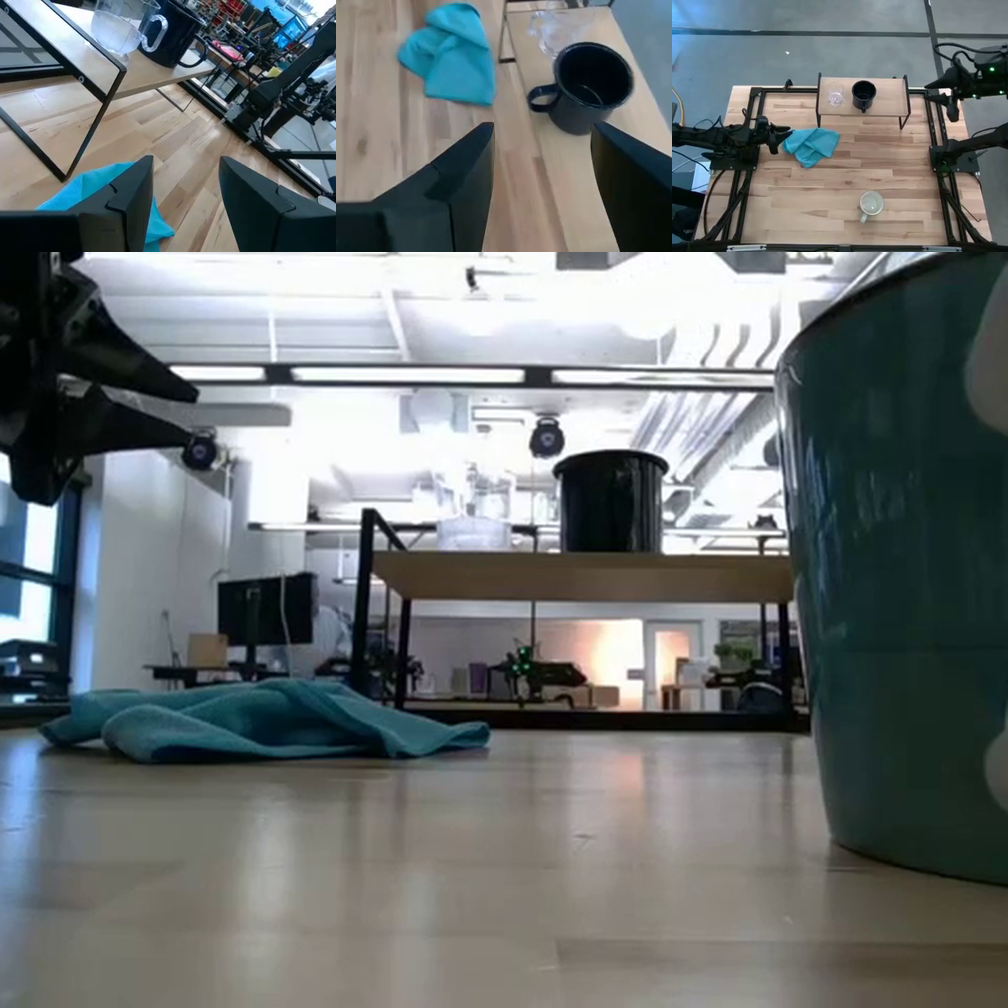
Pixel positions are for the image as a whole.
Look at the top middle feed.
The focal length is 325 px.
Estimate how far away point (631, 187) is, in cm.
7.7
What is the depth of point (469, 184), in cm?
6.8
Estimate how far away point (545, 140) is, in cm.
44.6
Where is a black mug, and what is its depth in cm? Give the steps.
Pixel: (591, 84)
Edge pixels: (556, 125), (613, 50)
Size in pixels = √((613 - 556)² + (125 - 50)²) = 94 px
True size ≈ 12.7 cm
Depth = focal length × true size / size in pixels = 325 × 12.7 / 94 = 43.9 cm
